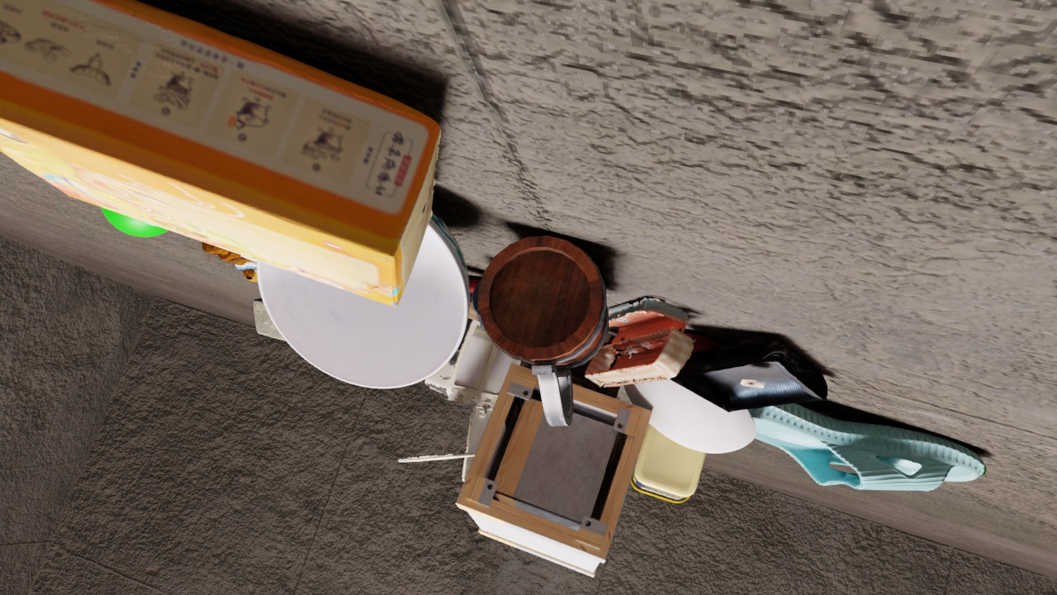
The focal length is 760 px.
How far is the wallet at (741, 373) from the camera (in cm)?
60.3
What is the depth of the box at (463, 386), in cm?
81.0
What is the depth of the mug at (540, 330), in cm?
52.0
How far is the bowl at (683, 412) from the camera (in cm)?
73.5
